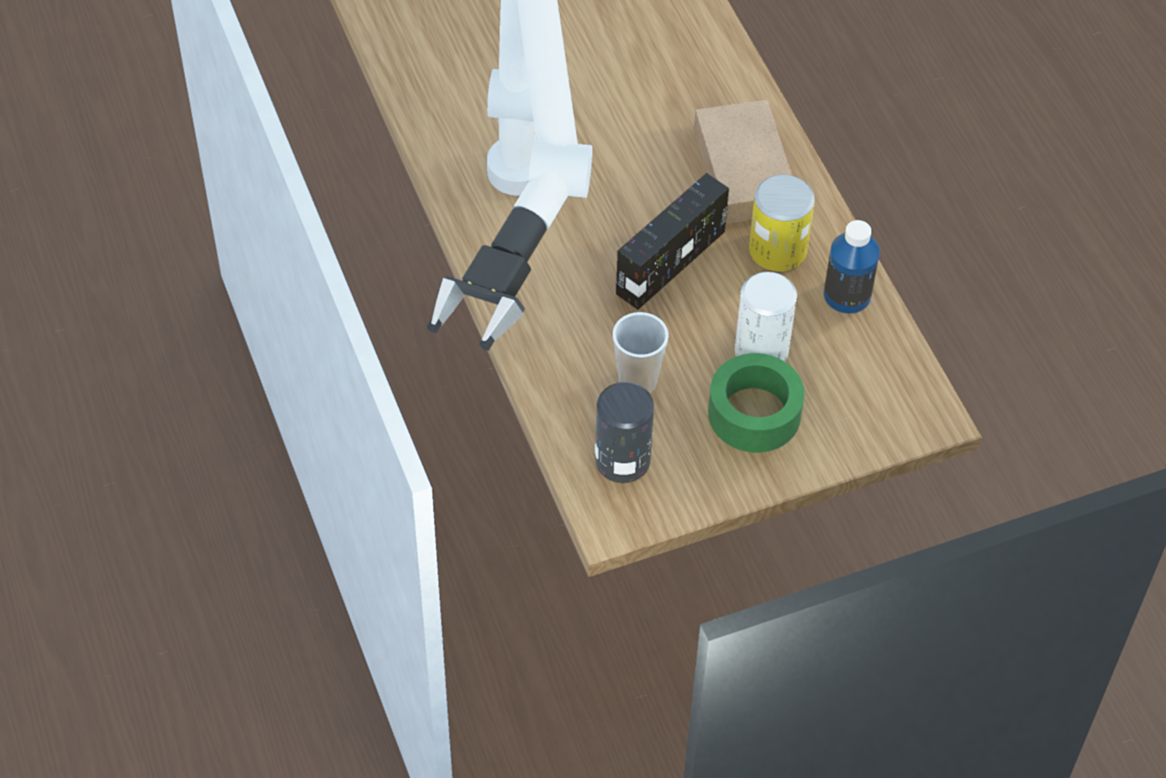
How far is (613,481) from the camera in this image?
2.772 m

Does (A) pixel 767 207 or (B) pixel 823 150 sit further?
(B) pixel 823 150

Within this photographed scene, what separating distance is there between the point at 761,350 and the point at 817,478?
17.3 centimetres

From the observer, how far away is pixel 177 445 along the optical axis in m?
3.604

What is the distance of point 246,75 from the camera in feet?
9.079

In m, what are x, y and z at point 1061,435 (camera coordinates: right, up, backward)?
(0.743, -0.073, -3.637)

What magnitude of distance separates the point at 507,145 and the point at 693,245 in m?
0.269

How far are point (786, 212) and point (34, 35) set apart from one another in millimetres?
1764

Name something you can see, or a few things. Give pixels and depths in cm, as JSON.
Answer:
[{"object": "can", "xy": [781, 222], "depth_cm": 287.9}]

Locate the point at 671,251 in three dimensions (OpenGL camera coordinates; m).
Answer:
(0.110, 0.170, -2.901)

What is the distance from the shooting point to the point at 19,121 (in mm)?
3981

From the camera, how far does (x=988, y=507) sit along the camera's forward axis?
3.559 metres

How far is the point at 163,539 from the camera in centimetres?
350.6

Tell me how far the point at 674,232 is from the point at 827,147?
3.780 feet

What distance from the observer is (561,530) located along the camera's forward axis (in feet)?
11.566

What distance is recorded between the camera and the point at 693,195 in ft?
9.572

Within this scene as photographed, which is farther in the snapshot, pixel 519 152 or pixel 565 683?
pixel 565 683

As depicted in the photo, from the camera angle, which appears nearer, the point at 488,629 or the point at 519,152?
the point at 519,152
